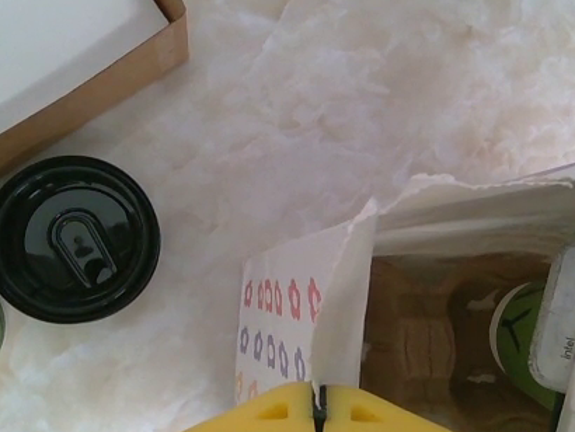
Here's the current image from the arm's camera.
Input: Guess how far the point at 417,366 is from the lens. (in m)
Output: roughly 0.316 meters
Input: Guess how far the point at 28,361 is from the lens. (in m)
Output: roughly 0.322 meters
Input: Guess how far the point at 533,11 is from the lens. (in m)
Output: roughly 0.411 meters
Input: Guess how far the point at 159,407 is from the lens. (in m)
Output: roughly 0.328 meters
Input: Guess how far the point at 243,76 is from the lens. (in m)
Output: roughly 0.367 meters
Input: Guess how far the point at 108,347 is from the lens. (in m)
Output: roughly 0.329 meters
